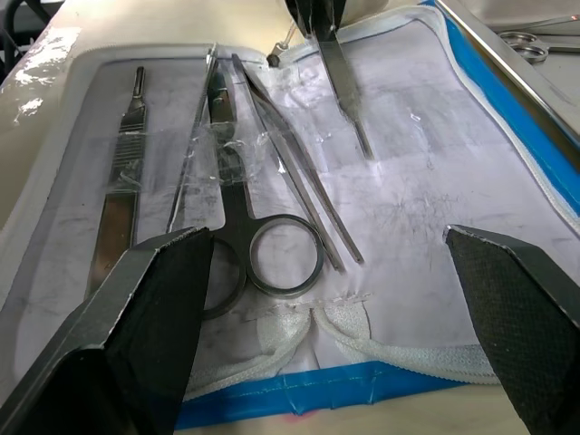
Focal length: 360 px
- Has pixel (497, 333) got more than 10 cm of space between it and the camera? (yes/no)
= No
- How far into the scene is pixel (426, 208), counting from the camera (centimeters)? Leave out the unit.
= 10.7
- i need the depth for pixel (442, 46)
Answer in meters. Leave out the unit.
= 0.166
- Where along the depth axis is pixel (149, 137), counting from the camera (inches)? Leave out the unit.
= 5.0
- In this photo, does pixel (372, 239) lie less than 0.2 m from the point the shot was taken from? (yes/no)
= Yes
